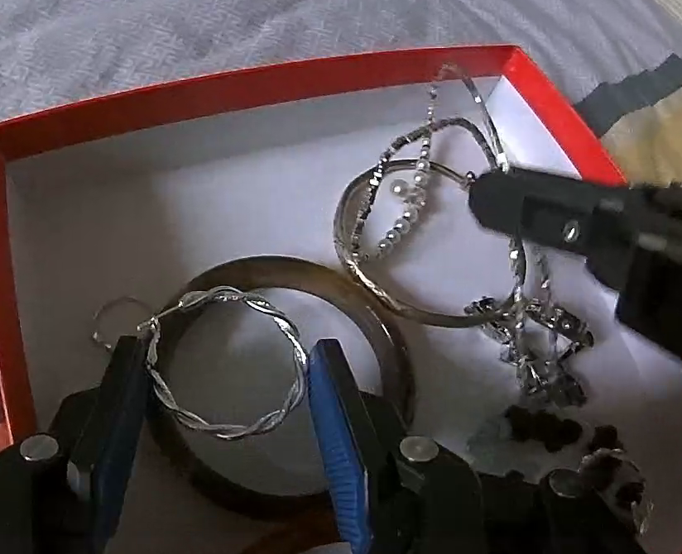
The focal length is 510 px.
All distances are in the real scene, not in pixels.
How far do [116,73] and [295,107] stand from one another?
7.8cm

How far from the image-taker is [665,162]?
244 millimetres

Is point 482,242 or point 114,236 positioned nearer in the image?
point 114,236

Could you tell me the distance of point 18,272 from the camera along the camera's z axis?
0.112 metres

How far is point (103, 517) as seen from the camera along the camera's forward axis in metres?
0.068

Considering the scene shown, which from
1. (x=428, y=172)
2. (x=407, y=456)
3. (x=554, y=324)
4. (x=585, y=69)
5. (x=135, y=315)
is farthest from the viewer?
(x=585, y=69)

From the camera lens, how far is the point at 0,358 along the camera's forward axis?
0.291ft

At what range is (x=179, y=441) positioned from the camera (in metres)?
0.122

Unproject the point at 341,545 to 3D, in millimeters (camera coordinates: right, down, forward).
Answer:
(3, 72, 124)

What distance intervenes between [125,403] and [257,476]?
0.049 metres

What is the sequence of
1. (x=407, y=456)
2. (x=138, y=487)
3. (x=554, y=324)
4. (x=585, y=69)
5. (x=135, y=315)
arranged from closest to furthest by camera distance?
(x=407, y=456) < (x=138, y=487) < (x=135, y=315) < (x=554, y=324) < (x=585, y=69)

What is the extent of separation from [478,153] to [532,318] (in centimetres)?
7.6

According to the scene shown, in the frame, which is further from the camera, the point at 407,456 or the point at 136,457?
the point at 136,457

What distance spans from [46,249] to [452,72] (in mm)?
162

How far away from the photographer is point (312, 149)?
0.181m

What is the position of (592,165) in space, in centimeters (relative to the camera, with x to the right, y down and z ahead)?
(10.1, -4.0, 18.1)

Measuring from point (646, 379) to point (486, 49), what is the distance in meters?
0.147

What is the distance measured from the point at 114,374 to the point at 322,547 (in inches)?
2.84

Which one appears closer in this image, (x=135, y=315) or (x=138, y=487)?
(x=138, y=487)

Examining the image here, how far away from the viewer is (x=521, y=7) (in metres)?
0.284

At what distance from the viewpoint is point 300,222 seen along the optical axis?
0.166 metres

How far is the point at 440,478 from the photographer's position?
3.00 inches

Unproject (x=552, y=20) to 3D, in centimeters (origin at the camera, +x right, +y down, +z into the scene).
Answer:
(14.9, -16.0, 28.6)
